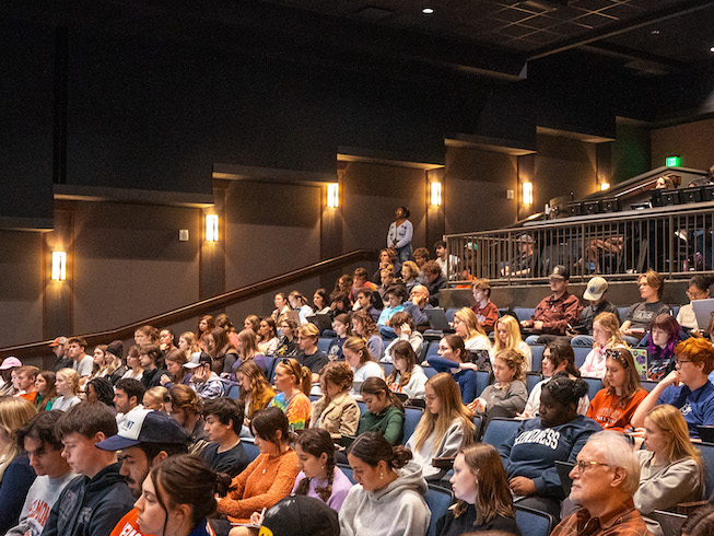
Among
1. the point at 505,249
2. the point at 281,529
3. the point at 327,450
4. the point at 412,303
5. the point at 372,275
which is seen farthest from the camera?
the point at 372,275

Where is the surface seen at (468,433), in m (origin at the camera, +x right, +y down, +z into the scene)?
(0.56, 0.83, 4.32)

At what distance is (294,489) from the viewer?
13.4 feet

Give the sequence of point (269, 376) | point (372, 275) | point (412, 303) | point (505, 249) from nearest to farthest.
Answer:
1. point (269, 376)
2. point (412, 303)
3. point (505, 249)
4. point (372, 275)

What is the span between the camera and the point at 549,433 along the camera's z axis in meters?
3.67

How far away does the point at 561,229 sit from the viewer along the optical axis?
34.3ft

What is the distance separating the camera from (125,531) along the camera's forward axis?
2920 millimetres

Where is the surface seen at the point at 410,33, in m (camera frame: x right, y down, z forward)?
(0.80, -3.41, 13.03)

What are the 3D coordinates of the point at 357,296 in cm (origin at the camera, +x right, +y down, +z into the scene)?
(1, 38, 1141)

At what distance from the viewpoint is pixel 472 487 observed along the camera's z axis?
9.66 feet

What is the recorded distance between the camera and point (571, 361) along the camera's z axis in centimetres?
480

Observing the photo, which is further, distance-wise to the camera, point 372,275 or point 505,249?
point 372,275

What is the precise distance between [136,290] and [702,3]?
8.73 m

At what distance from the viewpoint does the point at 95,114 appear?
11822 millimetres

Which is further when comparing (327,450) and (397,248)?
(397,248)

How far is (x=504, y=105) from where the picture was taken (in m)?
14.7

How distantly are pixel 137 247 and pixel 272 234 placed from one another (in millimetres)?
2040

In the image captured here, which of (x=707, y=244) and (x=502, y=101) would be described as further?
(x=502, y=101)

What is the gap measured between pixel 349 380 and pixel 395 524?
1.98 metres

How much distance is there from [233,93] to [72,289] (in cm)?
350

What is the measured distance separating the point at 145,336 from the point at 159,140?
127 inches

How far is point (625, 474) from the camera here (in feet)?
8.32

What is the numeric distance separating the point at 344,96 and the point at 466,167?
2.67 meters
